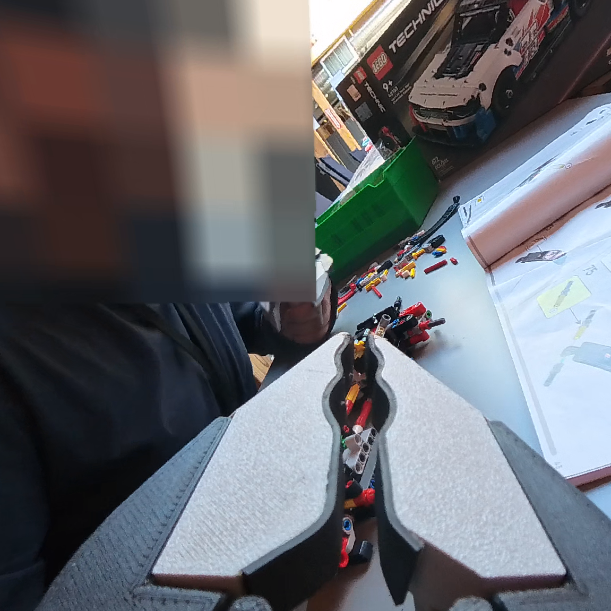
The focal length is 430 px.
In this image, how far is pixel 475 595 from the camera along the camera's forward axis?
53 mm

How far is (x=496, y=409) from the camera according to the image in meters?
0.21

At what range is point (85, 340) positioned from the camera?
35.3cm

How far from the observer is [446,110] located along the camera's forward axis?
815mm

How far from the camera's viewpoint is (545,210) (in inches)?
13.25

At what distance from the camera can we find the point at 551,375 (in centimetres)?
20.0

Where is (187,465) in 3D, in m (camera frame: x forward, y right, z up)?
(0.082, -0.022, -0.032)

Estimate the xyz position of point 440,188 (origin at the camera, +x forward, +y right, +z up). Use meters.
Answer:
(0.845, 0.268, 0.213)

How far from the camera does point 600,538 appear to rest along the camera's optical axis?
2.31 inches

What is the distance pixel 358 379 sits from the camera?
1.001 feet

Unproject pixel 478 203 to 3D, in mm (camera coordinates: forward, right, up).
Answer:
(520, 213, 116)

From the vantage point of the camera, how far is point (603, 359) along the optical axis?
18.3 centimetres
